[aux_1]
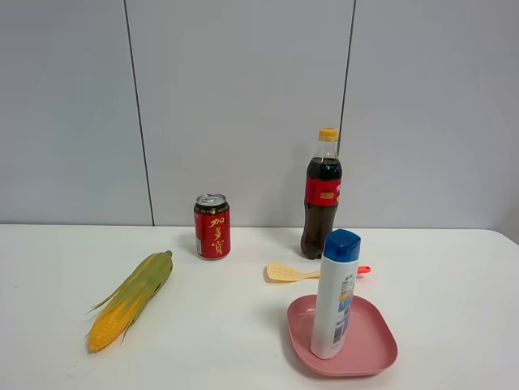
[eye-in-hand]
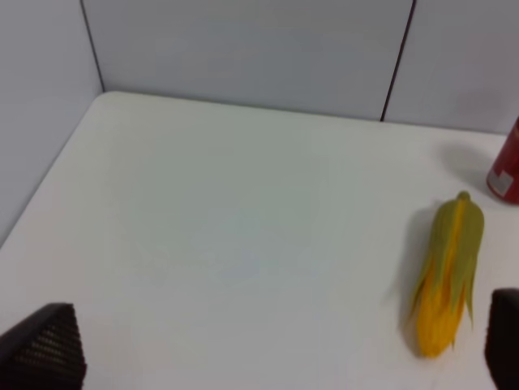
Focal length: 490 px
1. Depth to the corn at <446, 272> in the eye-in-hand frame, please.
41.2 cm
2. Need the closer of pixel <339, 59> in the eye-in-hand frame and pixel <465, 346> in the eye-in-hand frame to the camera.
pixel <465, 346> in the eye-in-hand frame
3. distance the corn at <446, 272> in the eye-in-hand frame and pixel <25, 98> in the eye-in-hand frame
42.1 cm
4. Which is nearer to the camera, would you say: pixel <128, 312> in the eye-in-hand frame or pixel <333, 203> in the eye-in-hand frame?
pixel <128, 312> in the eye-in-hand frame
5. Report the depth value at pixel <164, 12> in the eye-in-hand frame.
56.9 cm
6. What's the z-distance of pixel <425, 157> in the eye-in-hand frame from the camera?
58.3 cm
